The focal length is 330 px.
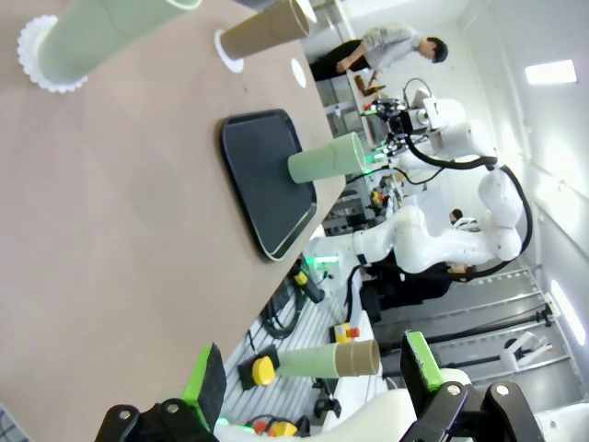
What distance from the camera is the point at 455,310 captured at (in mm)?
3788

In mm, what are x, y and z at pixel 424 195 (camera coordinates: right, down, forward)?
(1077, -253, 2603)

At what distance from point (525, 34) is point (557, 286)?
289.0 centimetres

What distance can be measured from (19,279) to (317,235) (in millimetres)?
1025

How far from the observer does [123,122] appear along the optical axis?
13.31 inches

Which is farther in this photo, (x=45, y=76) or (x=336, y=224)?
(x=336, y=224)

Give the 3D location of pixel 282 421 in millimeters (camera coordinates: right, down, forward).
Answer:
(-23, 448, 686)

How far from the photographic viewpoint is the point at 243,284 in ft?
1.634

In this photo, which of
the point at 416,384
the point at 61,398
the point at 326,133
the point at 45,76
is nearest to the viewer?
the point at 416,384

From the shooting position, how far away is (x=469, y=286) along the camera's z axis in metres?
4.039

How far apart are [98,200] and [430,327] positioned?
4.113 meters

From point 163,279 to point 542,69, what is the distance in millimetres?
3715

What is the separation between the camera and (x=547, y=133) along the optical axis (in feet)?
9.107

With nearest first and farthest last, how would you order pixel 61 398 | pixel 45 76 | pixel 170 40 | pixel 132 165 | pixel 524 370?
pixel 61 398 < pixel 45 76 < pixel 132 165 < pixel 170 40 < pixel 524 370

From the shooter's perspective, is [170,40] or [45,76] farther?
[170,40]

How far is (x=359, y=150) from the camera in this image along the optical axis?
27.77 inches

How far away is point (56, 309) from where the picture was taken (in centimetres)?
23.0

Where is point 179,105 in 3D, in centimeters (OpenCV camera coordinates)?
(-16.0, -17.1, 43.6)

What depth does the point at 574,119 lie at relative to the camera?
2.203m

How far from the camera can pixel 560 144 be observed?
2.560 meters

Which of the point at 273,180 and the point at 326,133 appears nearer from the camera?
the point at 273,180

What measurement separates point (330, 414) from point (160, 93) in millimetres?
939

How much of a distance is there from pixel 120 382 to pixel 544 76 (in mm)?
3809
